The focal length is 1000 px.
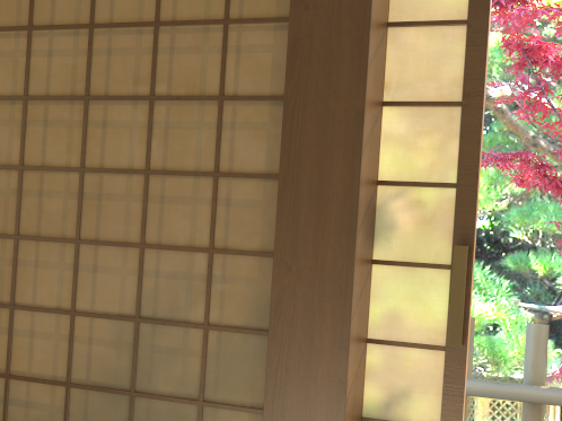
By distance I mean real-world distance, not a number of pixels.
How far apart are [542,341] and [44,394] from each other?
9.93 ft

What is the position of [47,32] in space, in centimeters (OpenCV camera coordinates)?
(-83, -63, 353)

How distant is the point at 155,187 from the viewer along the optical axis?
3.35m

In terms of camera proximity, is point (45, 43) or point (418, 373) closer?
point (418, 373)

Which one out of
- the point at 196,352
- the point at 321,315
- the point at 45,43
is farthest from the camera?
the point at 45,43

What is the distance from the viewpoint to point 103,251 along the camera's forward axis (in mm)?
3402

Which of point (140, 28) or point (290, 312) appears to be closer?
point (290, 312)

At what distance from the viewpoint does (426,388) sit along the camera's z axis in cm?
311

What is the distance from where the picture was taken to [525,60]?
21.0 ft

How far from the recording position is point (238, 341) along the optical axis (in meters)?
3.21

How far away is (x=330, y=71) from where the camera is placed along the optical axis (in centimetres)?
306

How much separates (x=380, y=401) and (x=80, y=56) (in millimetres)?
1554

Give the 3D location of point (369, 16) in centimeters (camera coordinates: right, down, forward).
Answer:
(26, -58, 302)

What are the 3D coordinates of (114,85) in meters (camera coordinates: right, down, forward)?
(-0.57, -0.43, 3.42)

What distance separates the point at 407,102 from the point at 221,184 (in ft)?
2.12

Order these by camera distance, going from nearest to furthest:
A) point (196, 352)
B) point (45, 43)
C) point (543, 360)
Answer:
point (196, 352) → point (45, 43) → point (543, 360)

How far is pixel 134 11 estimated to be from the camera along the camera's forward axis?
341 centimetres

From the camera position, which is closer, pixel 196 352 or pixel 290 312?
pixel 290 312

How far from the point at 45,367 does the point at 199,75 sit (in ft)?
3.78

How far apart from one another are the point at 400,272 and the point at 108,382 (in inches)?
41.5

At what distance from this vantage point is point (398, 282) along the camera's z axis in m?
3.16

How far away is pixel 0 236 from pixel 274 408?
1217 mm

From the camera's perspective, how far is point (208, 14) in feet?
10.9
